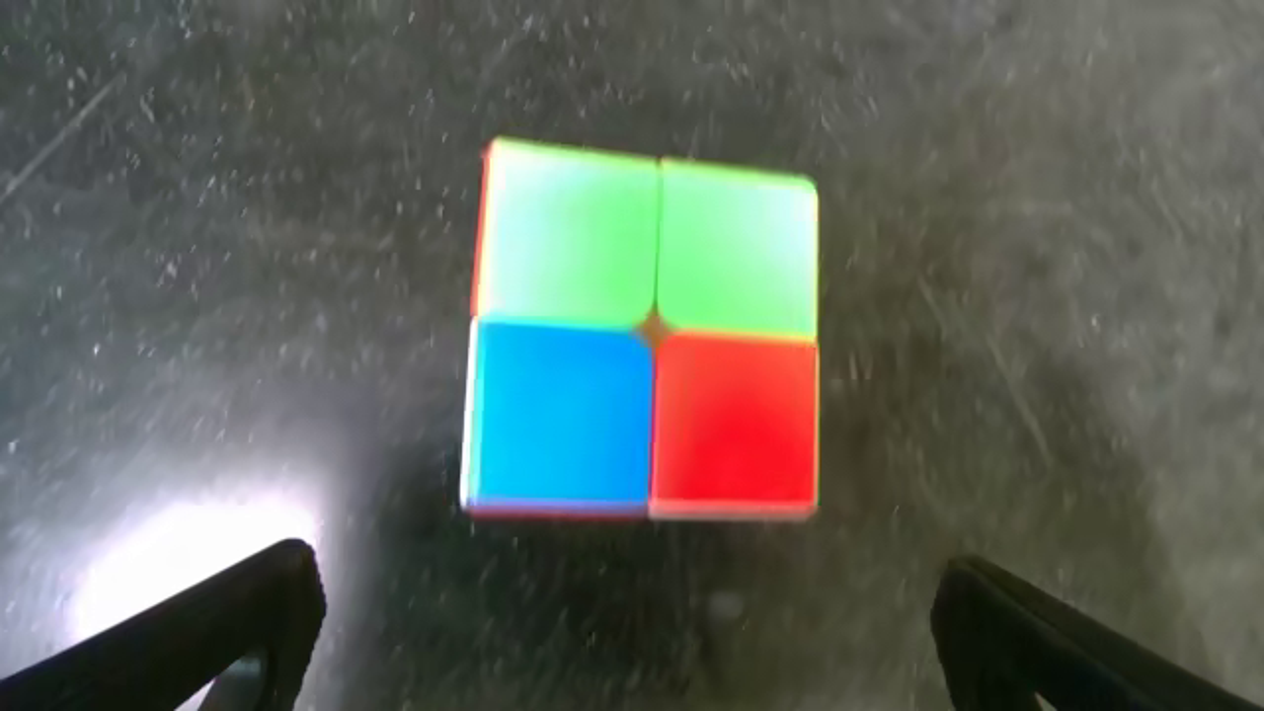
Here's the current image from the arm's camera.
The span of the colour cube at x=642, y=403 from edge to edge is 2.0 inches.
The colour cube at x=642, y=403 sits 3.6 inches from the camera.
